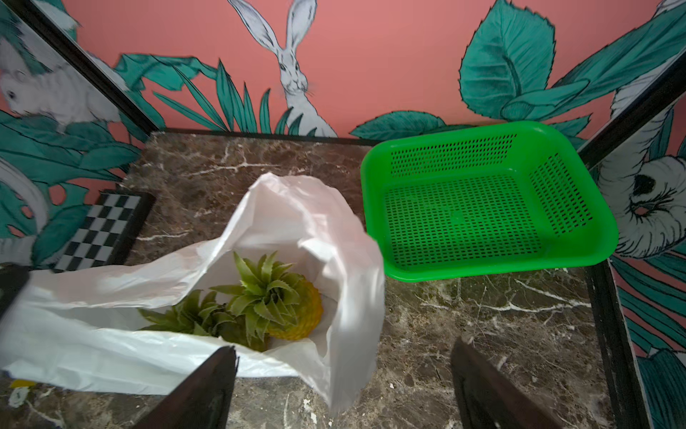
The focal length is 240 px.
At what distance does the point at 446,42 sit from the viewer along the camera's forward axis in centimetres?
43.2

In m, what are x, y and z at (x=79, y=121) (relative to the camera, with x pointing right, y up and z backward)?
(-0.664, 0.235, -0.611)

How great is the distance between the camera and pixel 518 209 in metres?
0.491

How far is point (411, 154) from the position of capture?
0.506m

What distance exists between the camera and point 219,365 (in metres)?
0.084

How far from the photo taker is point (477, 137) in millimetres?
477

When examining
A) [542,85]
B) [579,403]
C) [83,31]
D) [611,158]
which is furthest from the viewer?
[83,31]

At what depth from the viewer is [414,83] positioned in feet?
1.659

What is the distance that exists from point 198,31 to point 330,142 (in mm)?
349

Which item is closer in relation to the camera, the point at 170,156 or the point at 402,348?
the point at 402,348

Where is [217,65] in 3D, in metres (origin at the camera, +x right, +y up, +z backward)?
(-0.283, 0.334, -0.555)

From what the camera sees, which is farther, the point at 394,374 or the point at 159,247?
the point at 159,247

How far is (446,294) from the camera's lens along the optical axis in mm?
452

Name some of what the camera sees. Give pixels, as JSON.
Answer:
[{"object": "green mesh basket", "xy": [482, 207]}]

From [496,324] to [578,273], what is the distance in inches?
7.05

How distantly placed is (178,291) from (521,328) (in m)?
0.516

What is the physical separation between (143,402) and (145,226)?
363 millimetres

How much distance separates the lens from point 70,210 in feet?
2.007
